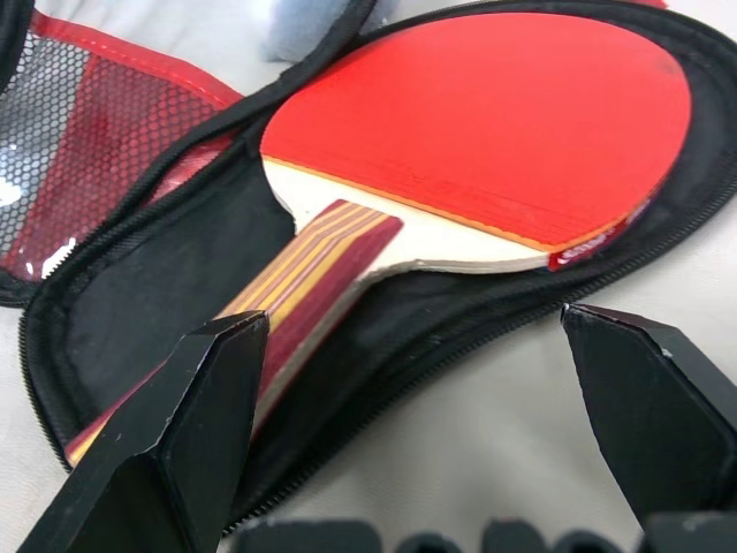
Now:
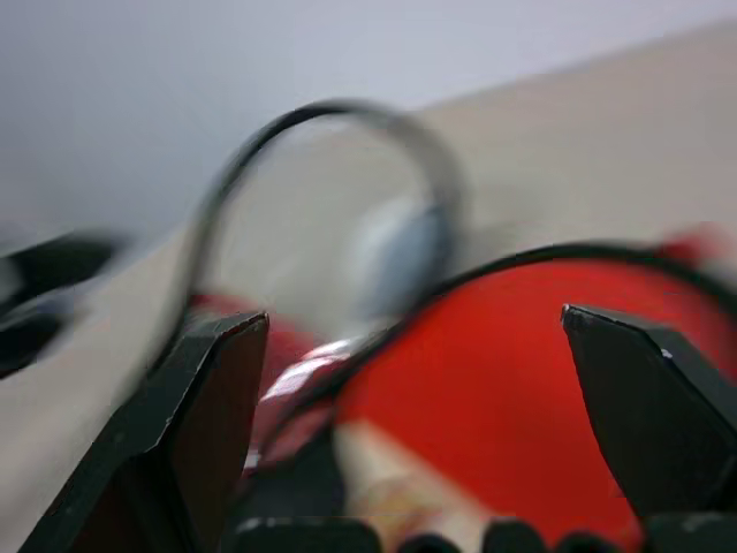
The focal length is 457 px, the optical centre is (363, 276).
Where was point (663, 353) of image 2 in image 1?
on the gripper
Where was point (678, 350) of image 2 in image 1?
on the gripper
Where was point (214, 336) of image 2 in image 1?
on the gripper
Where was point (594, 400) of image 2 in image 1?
on the gripper
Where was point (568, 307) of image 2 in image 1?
on the gripper
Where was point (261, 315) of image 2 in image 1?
on the gripper
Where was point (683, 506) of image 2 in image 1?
on the gripper
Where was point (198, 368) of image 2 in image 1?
on the gripper
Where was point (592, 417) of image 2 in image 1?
on the gripper
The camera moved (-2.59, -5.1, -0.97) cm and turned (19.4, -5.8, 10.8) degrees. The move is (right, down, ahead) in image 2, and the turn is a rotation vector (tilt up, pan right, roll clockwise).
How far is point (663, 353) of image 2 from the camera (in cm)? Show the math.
Match in image 1: it moves with the camera, so can't triangulate
Depth by eye: about 7.1 cm
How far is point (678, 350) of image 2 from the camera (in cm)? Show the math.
Match in image 1: it moves with the camera, so can't triangulate
Depth by eye: about 7.1 cm
